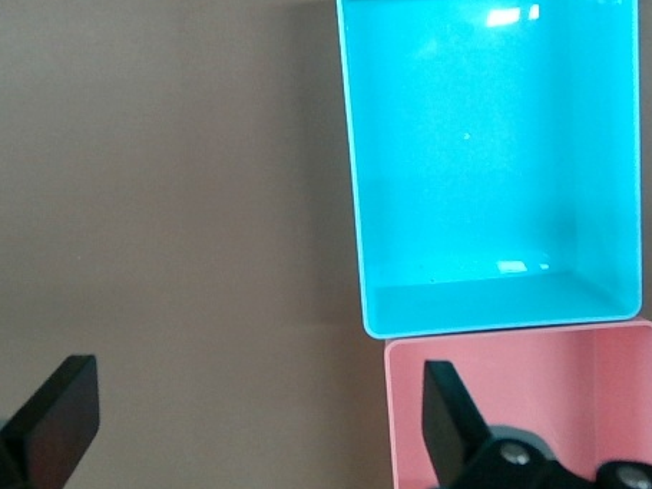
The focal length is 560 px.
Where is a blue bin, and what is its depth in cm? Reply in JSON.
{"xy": [490, 60], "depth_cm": 54.2}
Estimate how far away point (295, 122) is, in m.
0.558
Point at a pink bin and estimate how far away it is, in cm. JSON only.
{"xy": [579, 386], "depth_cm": 58.2}
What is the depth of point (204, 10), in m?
0.546
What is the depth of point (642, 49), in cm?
53.4
